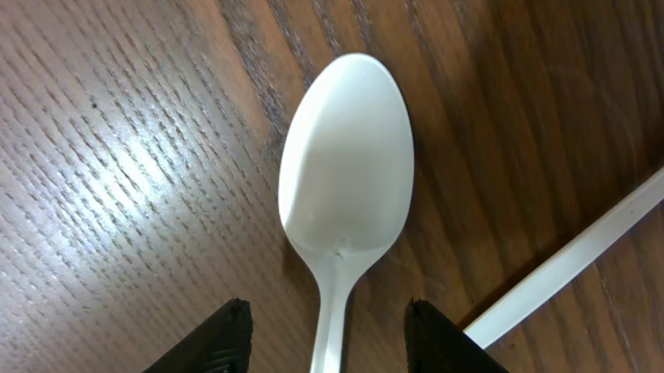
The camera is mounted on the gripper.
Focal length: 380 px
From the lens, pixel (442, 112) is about 11 cm away.
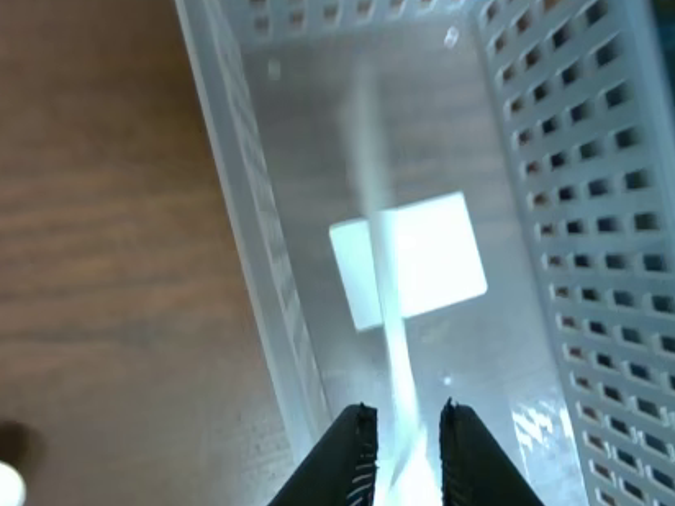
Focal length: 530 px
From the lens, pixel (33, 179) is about 22 cm away.
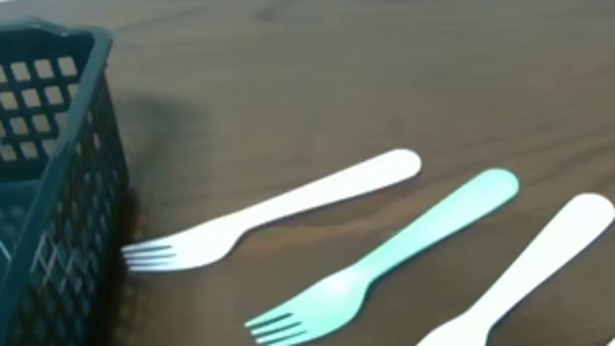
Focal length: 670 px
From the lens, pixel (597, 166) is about 34 cm away.
